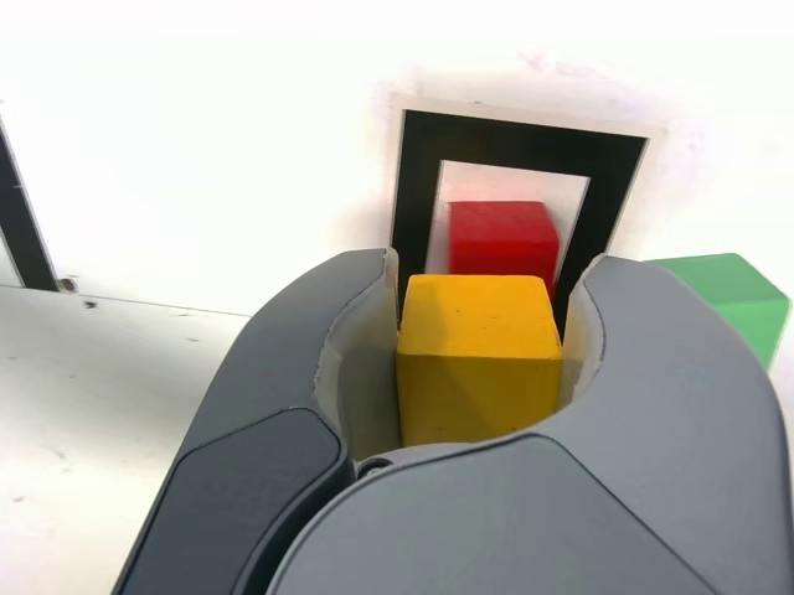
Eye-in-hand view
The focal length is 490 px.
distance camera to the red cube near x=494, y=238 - 0.179 m
